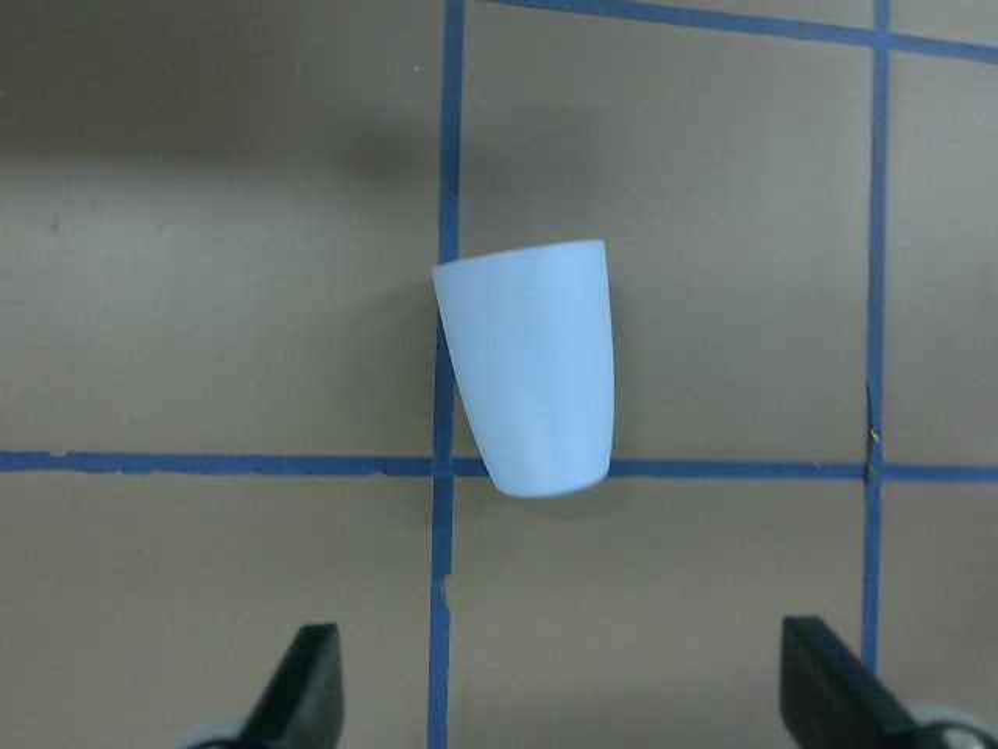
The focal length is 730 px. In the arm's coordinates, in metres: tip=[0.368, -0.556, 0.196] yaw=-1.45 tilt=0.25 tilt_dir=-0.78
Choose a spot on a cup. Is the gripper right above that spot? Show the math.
Cup: pixel (524, 312)
Where the gripper would land: (450, 517)
Offset right in the image ≈ 0.022 m
Offset up in the image ≈ 0.090 m
Image right, in the arm's axes = (cos(yaw), sin(yaw)) = (cos(-1.45), sin(-1.45)) = (0.121, -0.993)
Image up, in the arm's axes = (-sin(yaw), cos(yaw)) = (0.993, 0.121)
Move = offset right * image right + offset up * image up = 0.022 * (0.121, -0.993) + 0.090 * (0.993, 0.121) = (0.092, -0.011) m
Target = tip + move = (0.368, -0.556) + (0.092, -0.011) = (0.460, -0.567) m
Distance to move = sqrt(0.092^2 + (-0.011)^2) = 0.093 m
Lined up (within 0.02 m)? 0.093 >= 0.02, so no
